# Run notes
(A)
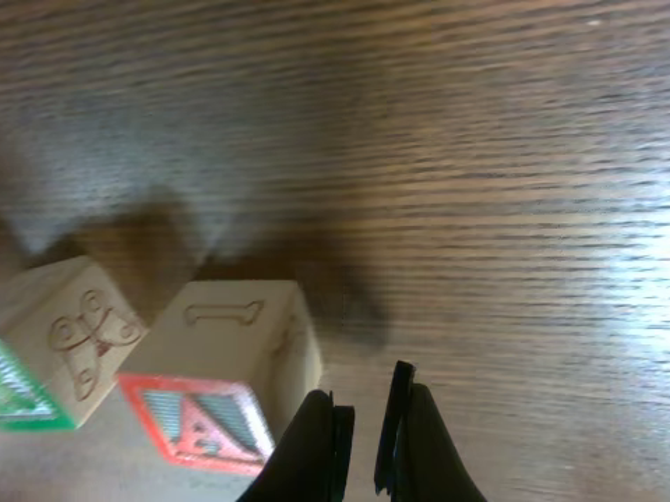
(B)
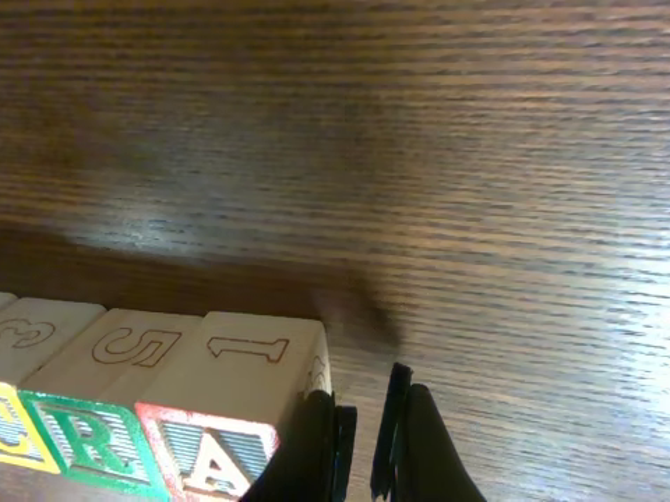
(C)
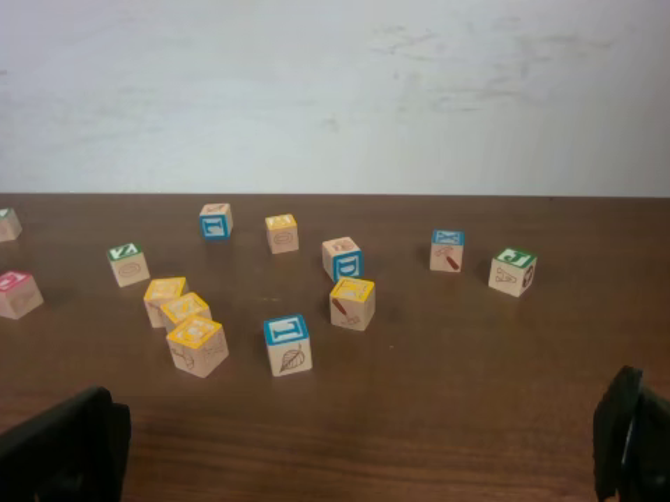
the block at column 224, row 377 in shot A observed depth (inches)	3.3
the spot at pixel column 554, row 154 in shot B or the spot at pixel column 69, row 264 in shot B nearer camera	spot at pixel column 554, row 154 in shot B
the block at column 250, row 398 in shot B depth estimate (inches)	3.4
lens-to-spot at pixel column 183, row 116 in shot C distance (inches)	23.9
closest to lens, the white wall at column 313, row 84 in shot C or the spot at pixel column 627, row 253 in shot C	spot at pixel column 627, row 253 in shot C
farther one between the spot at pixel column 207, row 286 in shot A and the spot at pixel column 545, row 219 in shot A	spot at pixel column 207, row 286 in shot A
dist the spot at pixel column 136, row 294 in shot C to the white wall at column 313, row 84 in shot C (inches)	13.0
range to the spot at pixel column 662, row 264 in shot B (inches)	3.1
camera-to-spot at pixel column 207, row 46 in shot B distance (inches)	3.2
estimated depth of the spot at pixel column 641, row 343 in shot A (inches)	3.6
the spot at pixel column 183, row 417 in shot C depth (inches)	12.1
